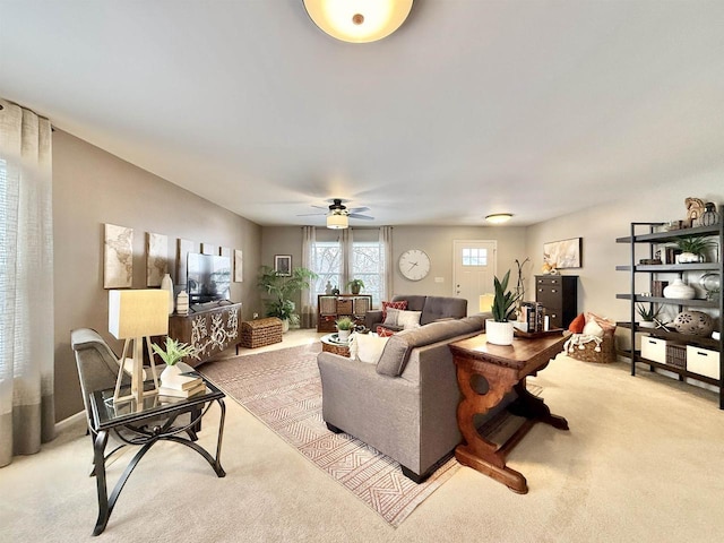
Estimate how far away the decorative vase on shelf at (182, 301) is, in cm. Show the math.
Opposite edges: (182, 290), (182, 314)
Real size: about 28.5 cm
Size in the image = 314 - 290 = 24 px
Focal length: about 290 px
Distance = focal length * real size / size in the image = 290 * 28.5 / 24 = 344.4 cm
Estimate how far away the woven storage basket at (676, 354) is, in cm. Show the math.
Opposite edges: (676, 343), (676, 367)
Real size: about 26.6 cm
Size in the image = 367 - 343 = 24 px
Distance = focal length * real size / size in the image = 290 * 26.6 / 24 = 321.4 cm
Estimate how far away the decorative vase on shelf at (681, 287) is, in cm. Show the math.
Opposite edges: (663, 291), (695, 293)
Real size: about 36.4 cm
Size in the image = sqrt((695 - 663)^2 + (293 - 291)^2) = 32 px
Distance = focal length * real size / size in the image = 290 * 36.4 / 32 = 329.9 cm
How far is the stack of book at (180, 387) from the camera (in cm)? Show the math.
Opposite edges: (158, 387), (205, 387)
Real size: about 29.1 cm
Size in the image = 205 - 158 = 47 px
Distance = focal length * real size / size in the image = 290 * 29.1 / 47 = 179.6 cm
